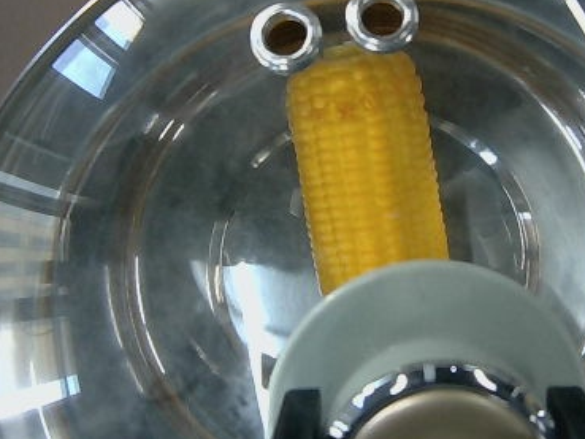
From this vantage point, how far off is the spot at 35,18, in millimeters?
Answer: 329 mm
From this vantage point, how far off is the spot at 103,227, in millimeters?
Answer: 240 mm
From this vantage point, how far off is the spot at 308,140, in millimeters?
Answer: 241 mm
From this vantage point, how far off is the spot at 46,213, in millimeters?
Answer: 217 mm
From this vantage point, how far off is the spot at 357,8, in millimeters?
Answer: 206 mm
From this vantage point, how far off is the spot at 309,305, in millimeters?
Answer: 288 mm
